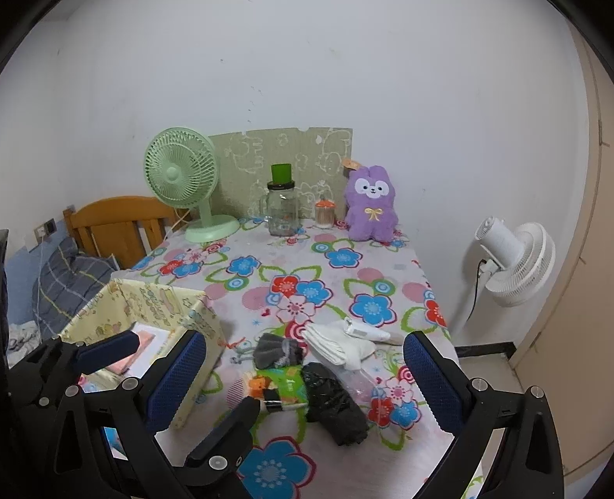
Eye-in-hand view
real distance the flowered table at pixel (x=267, y=426) to the wooden chair at pixel (x=111, y=227) (inches): 43.2
the purple plush rabbit at pixel (x=370, y=204) range from camera (inches): 23.0
the grey sock at pixel (x=277, y=350) camera distance (inches): 10.6
which nearer the small jar at pixel (x=325, y=214) vs the flowered table at pixel (x=267, y=426): flowered table
depth to the green fan at pixel (x=181, y=181) (inches): 19.7
3D distance between the green lid at pixel (x=281, y=173) and the point at (x=334, y=250) (inches): 9.0
the yellow fabric box at pixel (x=166, y=309) distance from viewpoint (inches): 11.5
the wooden chair at pixel (x=111, y=227) depth estimate (inches): 32.7
